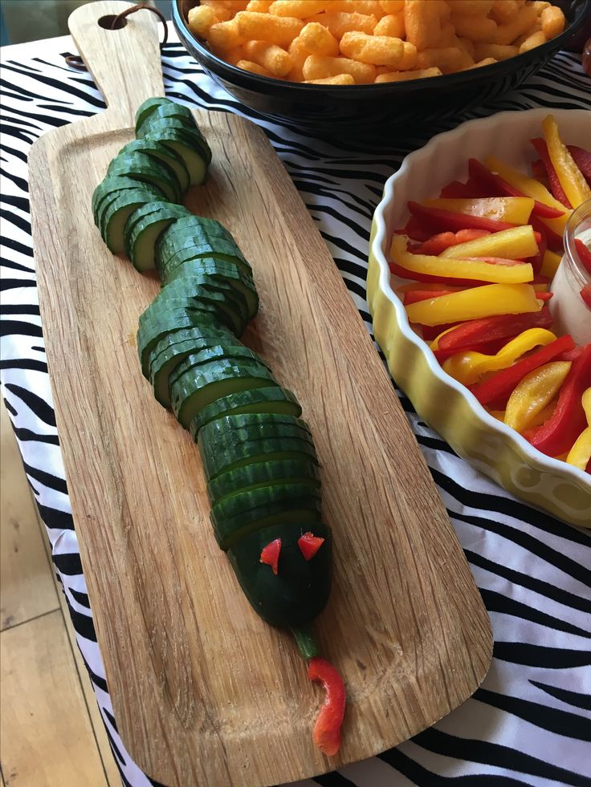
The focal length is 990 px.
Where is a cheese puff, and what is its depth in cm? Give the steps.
Location: (338, 68)
Opposite edges: (303, 65), (375, 72)
Size in the image = sqrt((375 - 303)^2 + (72 - 65)^2) = 72 px
Real size: about 4.2 cm
Distance from the camera = focal length * real size / size in the image = 990 * 4.2 / 72 = 57.8 cm
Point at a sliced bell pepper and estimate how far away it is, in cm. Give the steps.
Location: (461, 265)
Opposite edges: (390, 253), (531, 277)
Size in the image = sqrt((531 - 390)^2 + (277 - 253)^2) = 143 px
Real size: about 7.5 cm
Distance from the camera = focal length * real size / size in the image = 990 * 7.5 / 143 = 51.9 cm
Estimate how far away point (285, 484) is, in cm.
45.5
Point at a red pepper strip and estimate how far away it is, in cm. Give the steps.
Location: (494, 329)
Opposite edges: (438, 342), (551, 315)
Size in the image = sqrt((551 - 438)^2 + (342 - 315)^2) = 116 px
Real size: about 5.9 cm
Distance from the camera = focal length * real size / size in the image = 990 * 5.9 / 116 = 50.4 cm
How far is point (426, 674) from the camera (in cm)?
44.7
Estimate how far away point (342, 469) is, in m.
0.504
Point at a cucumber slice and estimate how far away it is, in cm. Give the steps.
Location: (253, 453)
Opposite edges: (201, 458), (312, 447)
Size in the image = sqrt((312 - 201)^2 + (458 - 447)^2) = 112 px
Real size: about 5.2 cm
Distance from the camera = focal length * real size / size in the image = 990 * 5.2 / 112 = 46.0 cm
